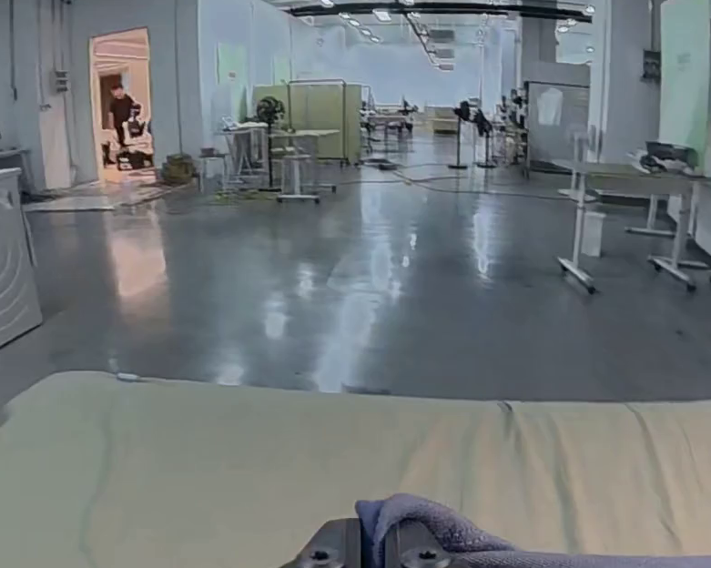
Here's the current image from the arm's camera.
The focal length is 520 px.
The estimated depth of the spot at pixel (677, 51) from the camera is 3.38 m.
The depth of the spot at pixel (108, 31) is 6.22 m.
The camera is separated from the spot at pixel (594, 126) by 5.42 m.
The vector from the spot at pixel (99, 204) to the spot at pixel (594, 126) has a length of 5.86 m.
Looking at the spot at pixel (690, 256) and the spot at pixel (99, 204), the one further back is the spot at pixel (99, 204).
